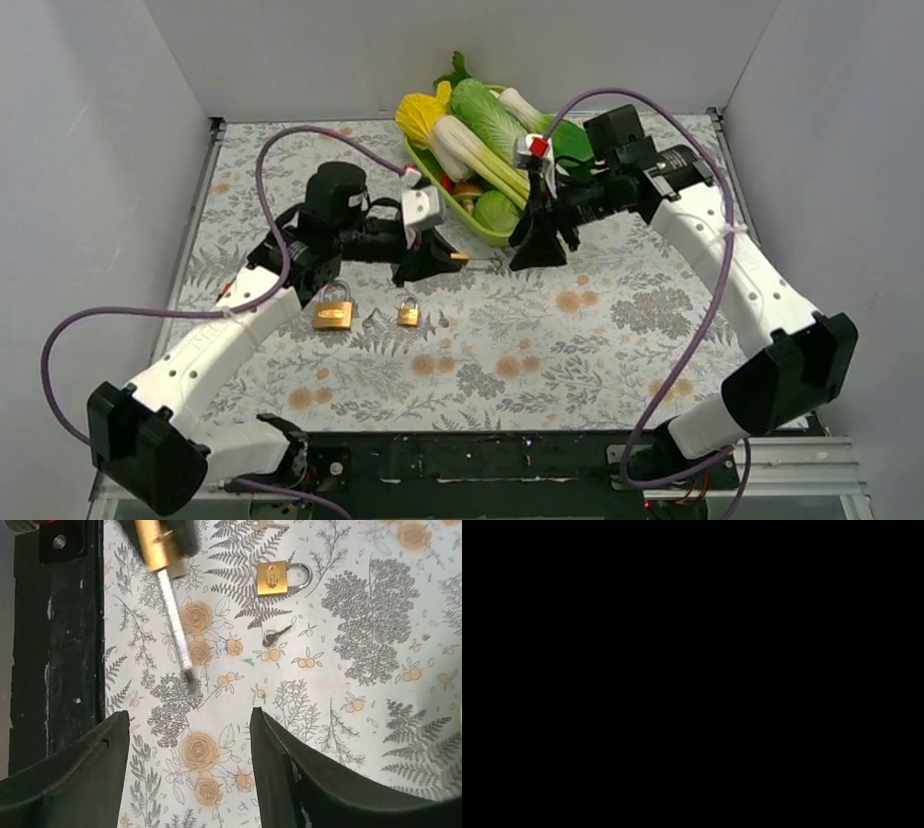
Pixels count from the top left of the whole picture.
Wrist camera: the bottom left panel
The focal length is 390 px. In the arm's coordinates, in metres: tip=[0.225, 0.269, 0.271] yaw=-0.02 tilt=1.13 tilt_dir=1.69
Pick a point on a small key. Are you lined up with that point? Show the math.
Small key: at (277, 635)
Where the gripper would land if lowered vertically: (263, 748)
Gap right in the picture ≈ 0.020 m
Gap up in the picture ≈ 0.113 m
Picture right, in the arm's axes = (cos(yaw), sin(yaw)) = (cos(-0.02), sin(-0.02)) = (1.000, -0.020)
Picture up, in the arm's axes = (-sin(yaw), cos(yaw)) = (0.020, 1.000)
Move = gap right · picture right + gap up · picture up = 0.020 · (1.000, -0.020) + 0.113 · (0.020, 1.000) = (0.022, 0.113) m
Goal = tip + move = (0.225, 0.269) + (0.022, 0.113) = (0.247, 0.382) m
Distance to move = √(0.022² + 0.113²) = 0.115 m
Lined up (within 0.02 m)? 0.115 ≥ 0.02, so no
